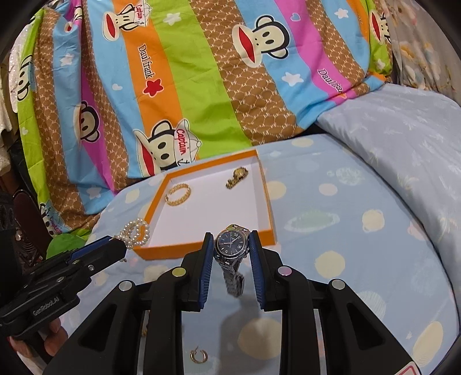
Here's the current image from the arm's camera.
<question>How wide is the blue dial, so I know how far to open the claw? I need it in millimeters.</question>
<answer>approx. 19 mm</answer>
